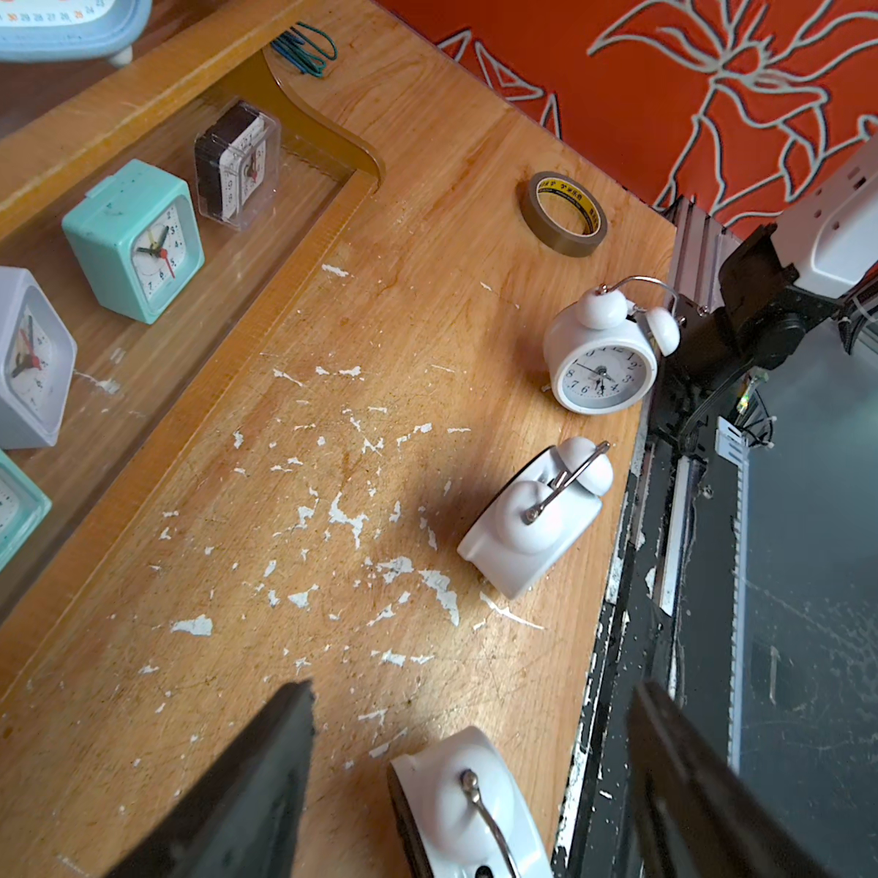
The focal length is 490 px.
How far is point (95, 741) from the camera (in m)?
0.220
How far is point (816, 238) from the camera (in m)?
0.350
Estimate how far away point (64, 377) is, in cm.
25.3
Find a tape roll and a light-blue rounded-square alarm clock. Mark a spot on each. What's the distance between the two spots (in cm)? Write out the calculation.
Tape roll: at (566, 242), depth ≈ 50.9 cm
Light-blue rounded-square alarm clock: at (132, 230), depth ≈ 24.8 cm
Offset across the image ≈ 28.6 cm
Depth offset = 50.9 - 24.8 = 26.1 cm
Distance = √(offset across the image² + depth offset²) = √(28.6² + 26.1²) = 38.7 cm
